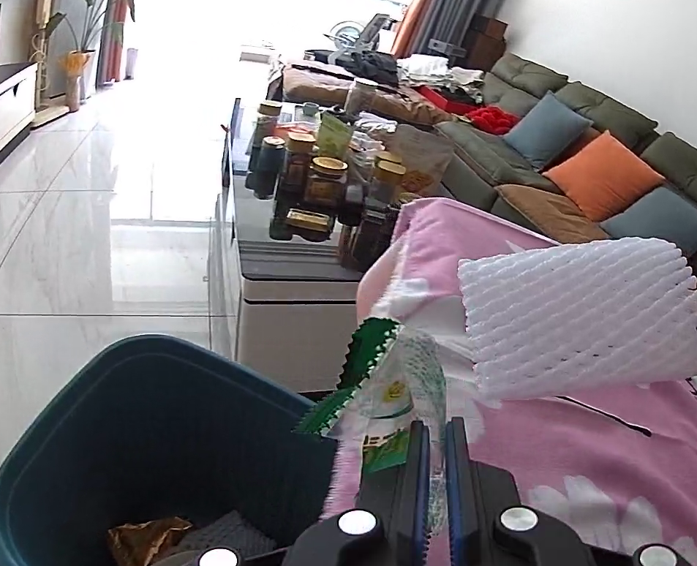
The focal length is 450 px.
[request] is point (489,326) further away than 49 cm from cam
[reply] no
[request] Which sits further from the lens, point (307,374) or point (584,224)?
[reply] Probably point (584,224).
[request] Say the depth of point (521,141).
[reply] I'd say 218 cm.
